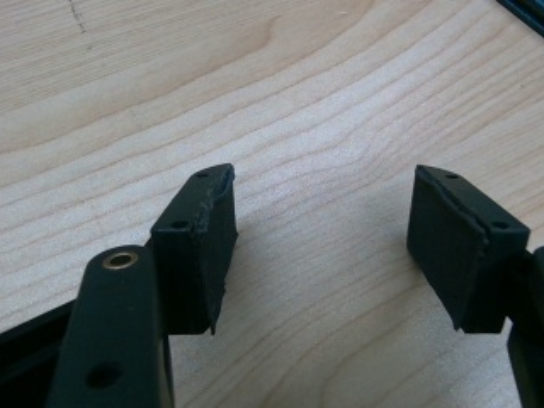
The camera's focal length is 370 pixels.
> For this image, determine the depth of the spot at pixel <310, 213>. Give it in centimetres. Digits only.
11.0
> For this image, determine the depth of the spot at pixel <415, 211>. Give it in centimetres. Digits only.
9.1
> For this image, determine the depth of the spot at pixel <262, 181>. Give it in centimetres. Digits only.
11.6
